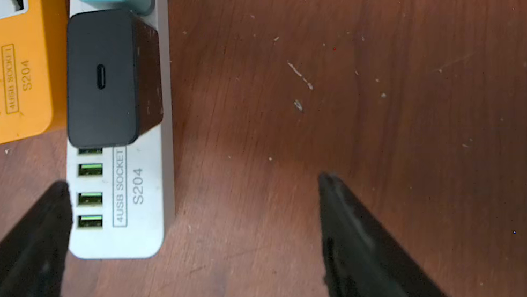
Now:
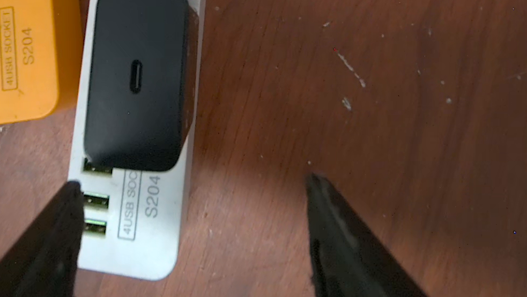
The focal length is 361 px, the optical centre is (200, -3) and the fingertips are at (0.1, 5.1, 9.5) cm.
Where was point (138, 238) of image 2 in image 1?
[130, 224]
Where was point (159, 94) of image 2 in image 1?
[119, 87]
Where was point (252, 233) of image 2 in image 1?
[225, 225]
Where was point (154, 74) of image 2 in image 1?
[114, 73]
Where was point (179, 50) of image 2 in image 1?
[130, 50]
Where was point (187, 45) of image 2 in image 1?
[137, 47]
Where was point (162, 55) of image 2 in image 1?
[119, 57]
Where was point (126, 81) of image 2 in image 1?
[94, 81]
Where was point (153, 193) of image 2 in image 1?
[137, 183]
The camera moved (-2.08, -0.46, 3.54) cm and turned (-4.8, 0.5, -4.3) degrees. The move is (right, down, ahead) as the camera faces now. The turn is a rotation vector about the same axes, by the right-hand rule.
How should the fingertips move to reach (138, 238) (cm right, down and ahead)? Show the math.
Match in image 1: (130, 224)
Lens distortion: small
With the camera's turn undone = (130, 224) rotated by (4.8, -0.5, 4.3) degrees = (115, 179)
Parallax in y = 179 - 238 = -59 px
Pixels from centre = 179 - (-3) = 182 px
Depth = (focal length · move down - pixels from centre · move ahead) / parallax = (361 · (-0.46) - 182 · 3.54) / (-59) = (-166.06 - 644.28) / (-59) = -810.34 / (-59) = 13.7 cm
Right of the camera ≈ -2.4 cm
Down from the camera ≈ 8.5 cm
Offset = (right, down, depth) - fingertips = (-2.4, 8.5, 13.7) - (0.1, 5.1, 9.5) = (-2.5, 3.4, 4.2) cm
Between the fingers? no
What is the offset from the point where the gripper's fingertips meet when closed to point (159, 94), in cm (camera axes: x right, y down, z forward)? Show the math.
Match in image 1: (119, 87)
Lens distortion: small
With the camera's turn undone = (119, 87) rotated by (4.8, -0.5, 4.3) degrees = (112, 49)
Parallax in x = 112 - 159 = -47 px
Pixels from centre = 112 - 200 = -88 px
Depth = (focal length · move right - pixels from centre · move ahead) / parallax = (361 · (-2.08) - (-88) · 3.54) / (-47) = (-750.88 - (-311.52)) / (-47) = -439.36 / (-47) = 9.3 cm
Right of the camera ≈ -1.1 cm
Down from the camera ≈ 2.3 cm
Offset = (right, down, depth) - fingertips = (-1.1, 2.3, 9.3) - (0.1, 5.1, 9.5) = (-1.2, -2.8, -0.2) cm
Between the fingers? no
